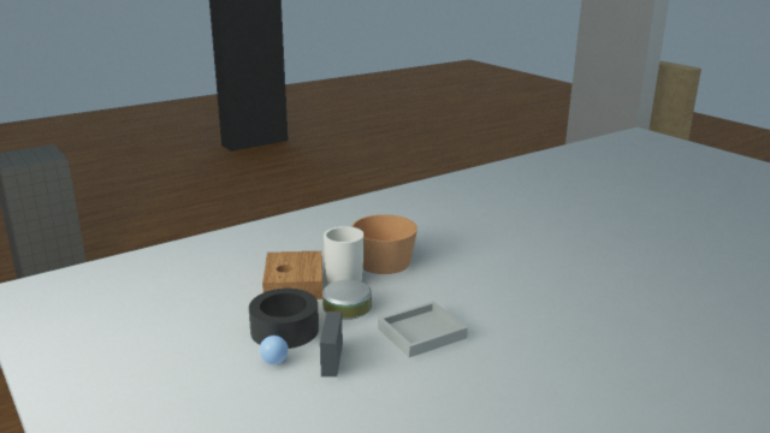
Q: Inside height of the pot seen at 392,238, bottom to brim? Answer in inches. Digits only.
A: 3
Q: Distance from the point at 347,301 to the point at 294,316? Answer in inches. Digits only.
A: 4
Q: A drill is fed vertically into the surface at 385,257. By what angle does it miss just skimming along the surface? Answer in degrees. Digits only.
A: 10
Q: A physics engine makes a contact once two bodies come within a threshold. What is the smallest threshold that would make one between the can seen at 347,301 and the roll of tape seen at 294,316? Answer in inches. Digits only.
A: 1
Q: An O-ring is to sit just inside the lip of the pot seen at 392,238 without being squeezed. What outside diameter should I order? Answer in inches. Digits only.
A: 5
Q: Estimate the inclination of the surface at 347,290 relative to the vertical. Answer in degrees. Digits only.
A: 90
